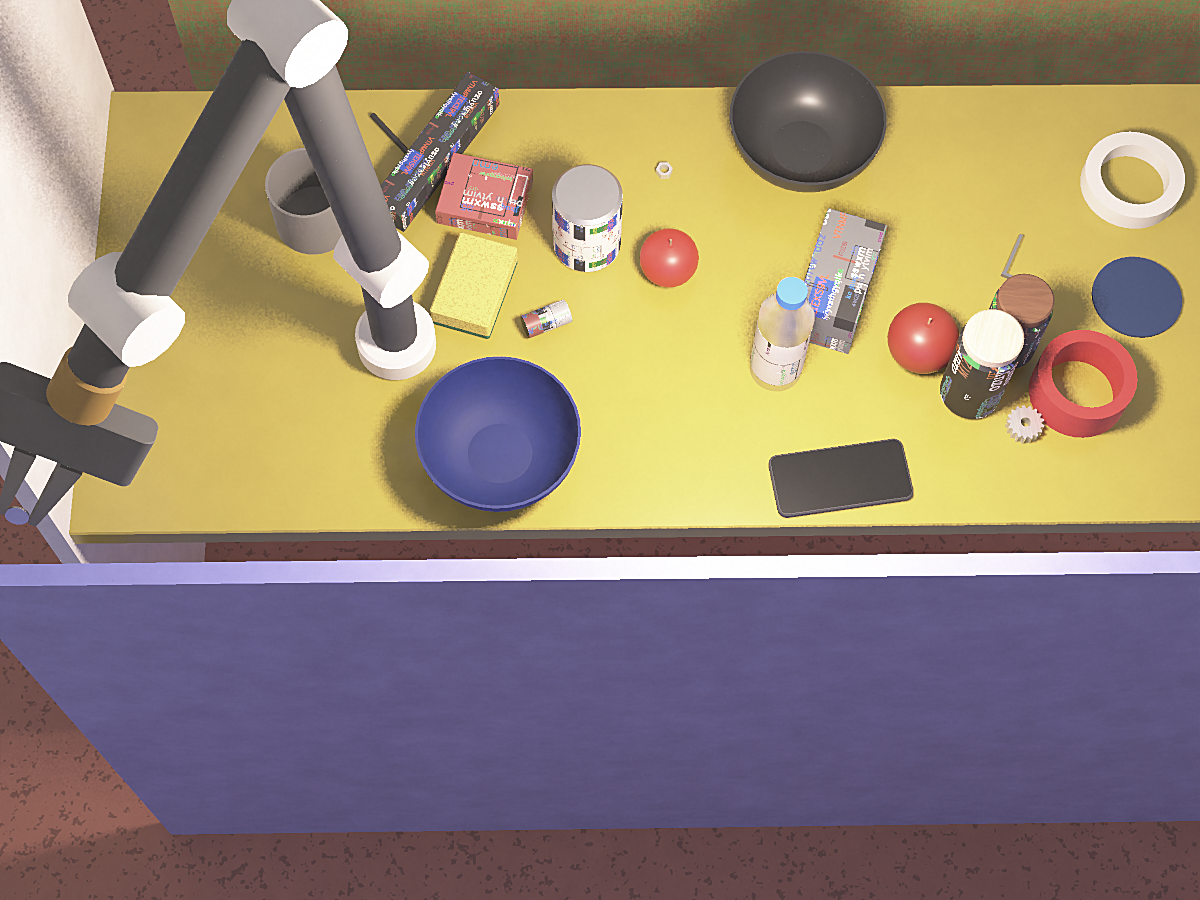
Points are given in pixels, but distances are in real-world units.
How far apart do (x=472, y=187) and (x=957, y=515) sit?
630 millimetres

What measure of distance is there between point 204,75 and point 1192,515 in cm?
153.7

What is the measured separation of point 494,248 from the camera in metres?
2.133

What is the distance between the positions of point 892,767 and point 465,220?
82.4 centimetres

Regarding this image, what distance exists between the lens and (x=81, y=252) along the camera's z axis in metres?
2.098

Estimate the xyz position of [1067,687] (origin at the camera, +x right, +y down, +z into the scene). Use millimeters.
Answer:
(485, 246, 2059)

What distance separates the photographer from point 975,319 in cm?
198.5

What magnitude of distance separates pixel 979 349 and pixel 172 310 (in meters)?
0.815

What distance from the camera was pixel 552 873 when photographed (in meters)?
2.622

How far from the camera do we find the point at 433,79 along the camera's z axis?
2855 millimetres

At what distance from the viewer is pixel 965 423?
2093 mm

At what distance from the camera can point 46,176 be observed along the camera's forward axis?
196.0 centimetres

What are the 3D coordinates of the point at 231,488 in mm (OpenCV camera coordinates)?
(-381, 40, 2055)

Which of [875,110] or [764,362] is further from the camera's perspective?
[875,110]

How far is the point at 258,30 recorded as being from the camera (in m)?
1.512

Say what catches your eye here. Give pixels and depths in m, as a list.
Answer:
- box (438, 148): 2.178 m
- coin (17, 515): 1.764 m

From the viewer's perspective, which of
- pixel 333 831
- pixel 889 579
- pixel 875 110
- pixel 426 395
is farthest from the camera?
pixel 333 831

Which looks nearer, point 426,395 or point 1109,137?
point 426,395
